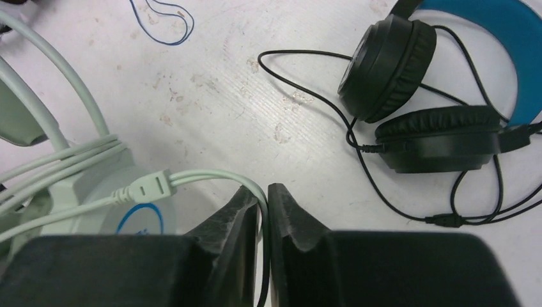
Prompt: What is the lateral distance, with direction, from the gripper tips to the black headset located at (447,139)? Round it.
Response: Measured left/right from the fingertips, the black headset located at (447,139) sits 14 cm to the right.

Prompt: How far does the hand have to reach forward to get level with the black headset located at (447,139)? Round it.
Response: The forward offset of the black headset located at (447,139) from the gripper's fingertips along the gripper's pointing direction is 7 cm.

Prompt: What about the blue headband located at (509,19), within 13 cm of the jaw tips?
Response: No

